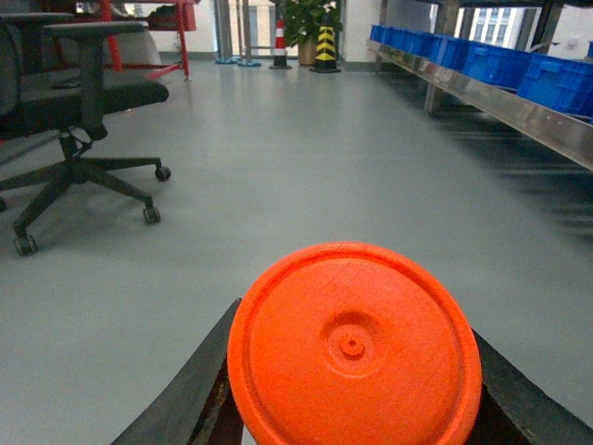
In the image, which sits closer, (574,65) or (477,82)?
(574,65)

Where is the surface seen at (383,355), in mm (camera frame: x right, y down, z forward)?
(14, 22, 64)

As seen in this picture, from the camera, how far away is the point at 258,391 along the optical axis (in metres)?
0.063

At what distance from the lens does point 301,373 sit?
6.3 centimetres

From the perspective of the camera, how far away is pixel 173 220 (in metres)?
1.295

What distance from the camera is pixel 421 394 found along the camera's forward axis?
0.062m

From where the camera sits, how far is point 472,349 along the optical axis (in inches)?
2.56

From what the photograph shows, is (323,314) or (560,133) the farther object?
(560,133)

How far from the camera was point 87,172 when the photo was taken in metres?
1.274

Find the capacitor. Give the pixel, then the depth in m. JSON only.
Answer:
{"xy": [354, 346], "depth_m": 0.065}

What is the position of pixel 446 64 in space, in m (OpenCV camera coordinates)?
(0.776, -0.898, 1.995)

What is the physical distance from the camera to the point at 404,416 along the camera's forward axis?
60 millimetres

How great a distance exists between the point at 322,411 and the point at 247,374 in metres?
0.014

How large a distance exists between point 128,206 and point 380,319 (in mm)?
1478

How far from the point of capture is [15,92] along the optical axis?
953mm

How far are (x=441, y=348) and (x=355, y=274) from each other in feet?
0.064

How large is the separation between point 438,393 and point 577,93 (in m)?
1.454
